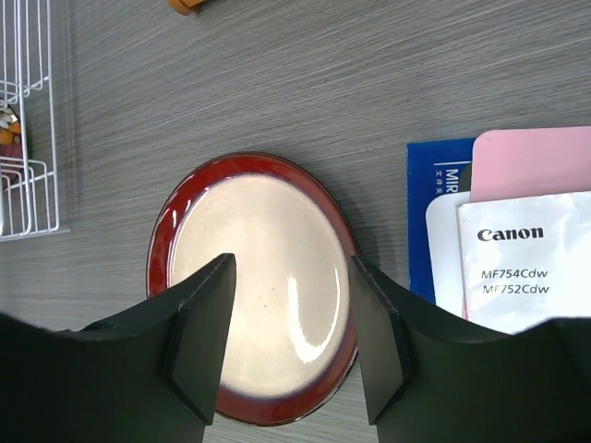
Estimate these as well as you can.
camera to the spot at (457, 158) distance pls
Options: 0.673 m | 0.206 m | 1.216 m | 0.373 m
0.206 m
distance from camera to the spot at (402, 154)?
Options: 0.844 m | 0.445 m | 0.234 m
0.234 m
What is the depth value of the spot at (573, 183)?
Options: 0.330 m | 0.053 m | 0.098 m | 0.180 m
0.180 m
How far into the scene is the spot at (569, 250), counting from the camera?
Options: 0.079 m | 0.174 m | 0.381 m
0.174 m
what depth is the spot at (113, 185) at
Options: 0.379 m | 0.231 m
0.379 m
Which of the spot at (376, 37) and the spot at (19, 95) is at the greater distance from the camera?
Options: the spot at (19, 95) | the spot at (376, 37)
the spot at (19, 95)
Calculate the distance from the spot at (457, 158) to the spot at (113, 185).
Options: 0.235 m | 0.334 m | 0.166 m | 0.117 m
0.334 m
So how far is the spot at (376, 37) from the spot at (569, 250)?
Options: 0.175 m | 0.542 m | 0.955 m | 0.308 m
0.175 m
